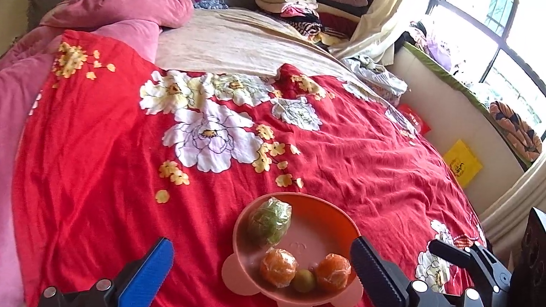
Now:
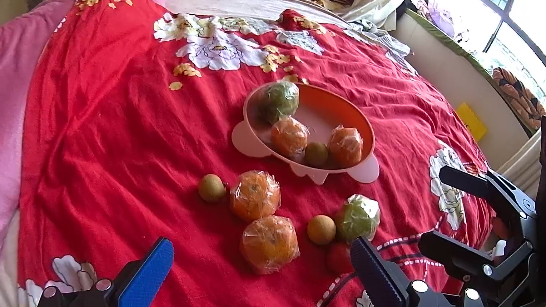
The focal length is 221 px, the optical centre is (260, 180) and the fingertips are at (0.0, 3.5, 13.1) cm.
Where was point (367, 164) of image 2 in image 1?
[351, 290]
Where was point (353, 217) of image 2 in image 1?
out of view
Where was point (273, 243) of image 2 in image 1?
out of view
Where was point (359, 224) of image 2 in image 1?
out of view
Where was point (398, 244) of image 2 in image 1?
out of view
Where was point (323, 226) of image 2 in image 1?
out of view
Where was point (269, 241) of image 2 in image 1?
out of view
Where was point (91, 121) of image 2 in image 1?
[81, 231]
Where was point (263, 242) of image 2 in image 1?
out of view
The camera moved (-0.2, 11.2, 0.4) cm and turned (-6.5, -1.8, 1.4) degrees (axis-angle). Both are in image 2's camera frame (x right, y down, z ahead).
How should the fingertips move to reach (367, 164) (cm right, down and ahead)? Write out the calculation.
Same point in image 1: (351, 290)
Lens distortion: too large to triangulate
Depth by eye ~ 21.6 cm
Right of the camera ~ 11.5 cm
Down from the camera ~ -1.6 cm
Offset = (right, down, depth) - fingertips = (11.5, -1.6, 21.6) - (0.0, 3.5, 13.1) = (11.5, -5.1, 8.5) cm
Between the fingers? no
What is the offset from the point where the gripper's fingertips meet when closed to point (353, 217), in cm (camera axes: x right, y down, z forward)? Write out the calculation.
Same point in image 1: out of view, so can't triangulate
Depth by eye ~ 17.5 cm
Right of the camera ~ 8.0 cm
Down from the camera ~ 3.2 cm
Offset = (right, down, depth) - fingertips = (8.0, 3.2, 17.5) - (0.0, 3.5, 13.1) = (8.0, -0.3, 4.4) cm
Between the fingers? no
